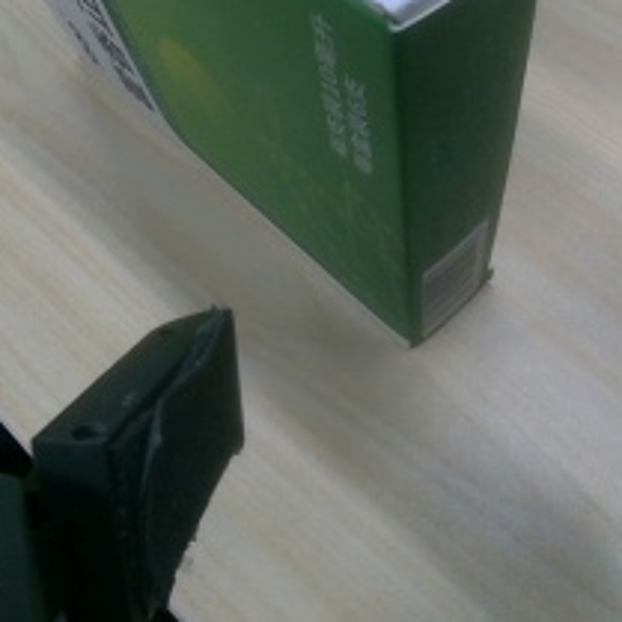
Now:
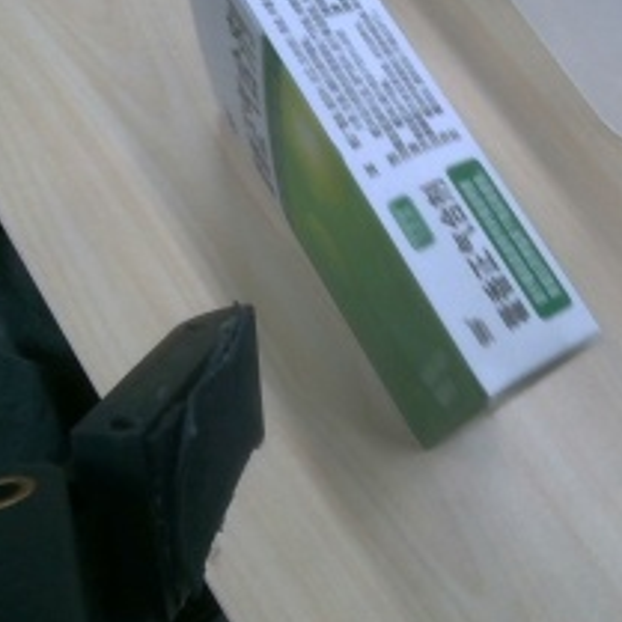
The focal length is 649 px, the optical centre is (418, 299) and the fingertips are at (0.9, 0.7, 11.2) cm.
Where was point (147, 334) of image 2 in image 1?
[28, 305]
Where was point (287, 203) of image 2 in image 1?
[173, 120]
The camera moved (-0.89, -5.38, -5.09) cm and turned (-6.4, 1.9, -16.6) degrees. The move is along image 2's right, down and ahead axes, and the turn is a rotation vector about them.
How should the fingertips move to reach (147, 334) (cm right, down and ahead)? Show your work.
Same point in image 1: (28, 305)
Lens distortion: small
With the camera's turn undone = (28, 305) rotated by (6.4, -1.9, 16.6) degrees = (18, 113)
Disparity in y = 113 - 334 = -221 px
Pixels from centre = 113 - 299 = -186 px
Depth = (focal length * move down - pixels from centre * move ahead) / disparity = (649 * (-5.38) - (-186) * (-5.09)) / (-221) = (-3491.62 - 946.74) / (-221) = -4438.36 / (-221) = 20.1 cm
Right of the camera = (x - centre x) * depth / focal length = (147 - 418) * 20.1 / 649 = -8.4 cm
Down from the camera = (y - centre y) * depth / focal length = (334 - 299) * 20.1 / 649 = 1.1 cm
Offset = (right, down, depth) - fingertips = (-8.4, 1.1, 20.1) - (0.9, 0.7, 11.2) = (-9.3, 0.4, 8.9) cm
Is that point where the fingertips would close? no
